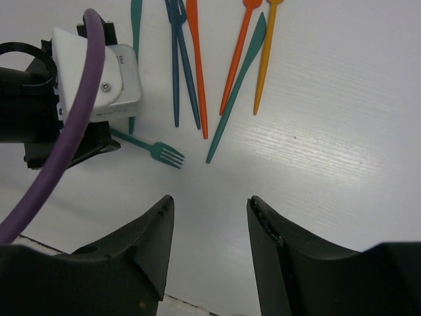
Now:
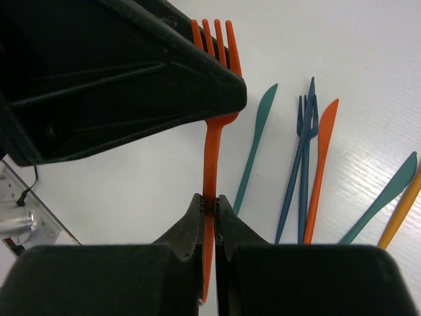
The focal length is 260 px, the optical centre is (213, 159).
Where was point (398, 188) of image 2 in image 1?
[258, 45]
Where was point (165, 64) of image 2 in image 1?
moved
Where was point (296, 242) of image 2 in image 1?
[192, 119]
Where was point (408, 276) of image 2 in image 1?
[281, 112]
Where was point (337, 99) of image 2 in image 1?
out of view
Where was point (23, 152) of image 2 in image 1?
moved
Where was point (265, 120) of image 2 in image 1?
[139, 18]
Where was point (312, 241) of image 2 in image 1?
[205, 113]
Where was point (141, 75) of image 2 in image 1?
moved
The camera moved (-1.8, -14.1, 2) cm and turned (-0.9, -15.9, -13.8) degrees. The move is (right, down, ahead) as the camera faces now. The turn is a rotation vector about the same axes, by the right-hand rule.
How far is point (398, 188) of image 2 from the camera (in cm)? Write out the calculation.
Match in image 1: (258, 45)
Lens distortion: small
Corrected for the turn = (258, 45) rotated by (0.9, 15.9, 13.8) degrees = (369, 52)
Shift in y = 52 - 188 = -136 px
Pixels from centre = 52 - 159 = -107 px
Depth = (focal length * move down - pixels from centre * move ahead) / shift = (260 * (-14.1) - (-107) * 2) / (-136) = (-3666 - (-214)) / (-136) = -3452 / (-136) = 25.4 cm
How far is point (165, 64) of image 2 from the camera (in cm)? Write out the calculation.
Match in image 1: it moved, so can't triangulate
Depth by eye ~ 9.2 cm
